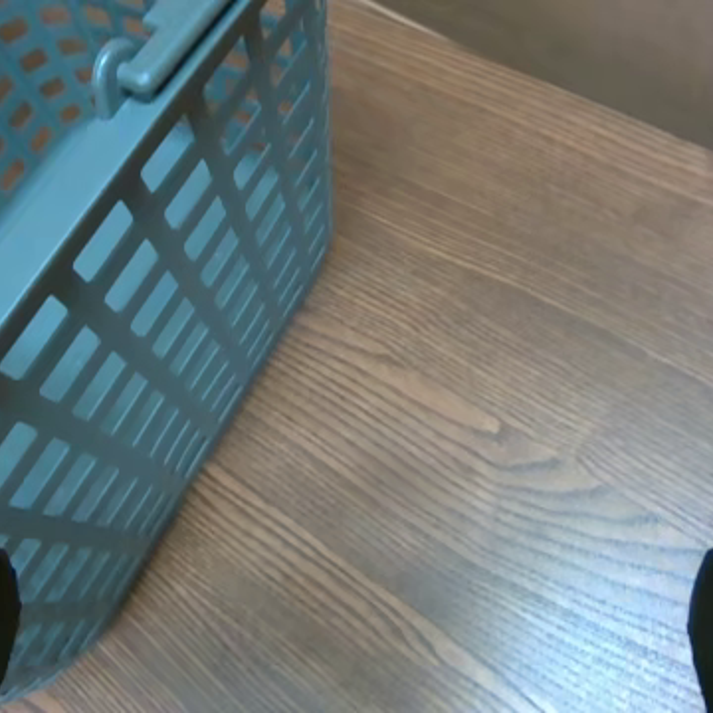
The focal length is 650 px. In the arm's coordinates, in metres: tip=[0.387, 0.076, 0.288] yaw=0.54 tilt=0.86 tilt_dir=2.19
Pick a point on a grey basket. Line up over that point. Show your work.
Grey basket: at (4, 300)
Spot straight below the gripper: (385, 621)
Error right in the image ≈ -0.083 m
Error up in the image ≈ 0.065 m
Image right, in the arm's axes = (cos(yaw), sin(yaw)) = (cos(0.54), sin(0.54)) = (0.858, 0.514)
Image up, in the arm's axes = (-sin(yaw), cos(yaw)) = (-0.514, 0.858)
Move = error right * image right + error up * image up = -0.083 * (0.858, 0.514) + 0.065 * (-0.514, 0.858) = (-0.105, 0.013) m
New position = tip + move = (0.387, 0.076) + (-0.105, 0.013) = (0.282, 0.089) m
Distance to move = sqrt((-0.105)^2 + 0.013^2) = 0.106 m
Lined up already (within 0.02 m)? 0.106 >= 0.02, so no
